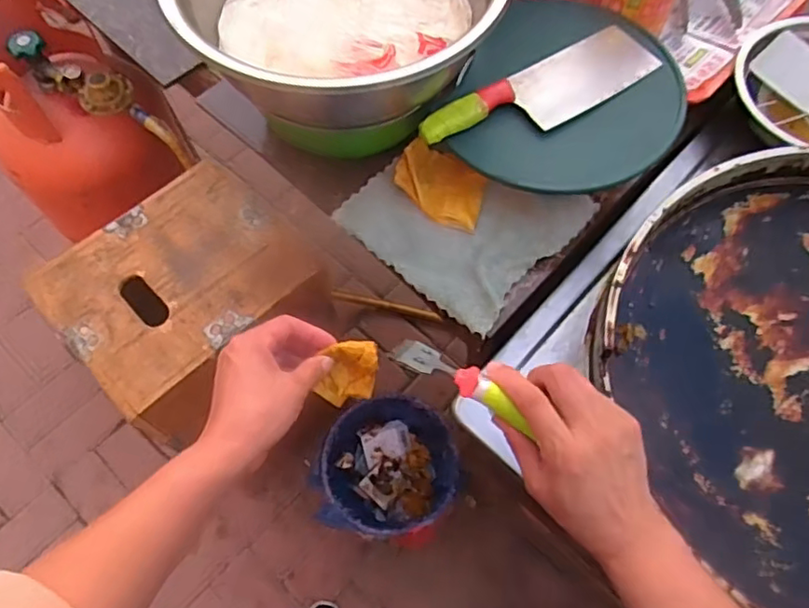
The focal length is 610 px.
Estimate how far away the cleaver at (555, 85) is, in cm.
71.4
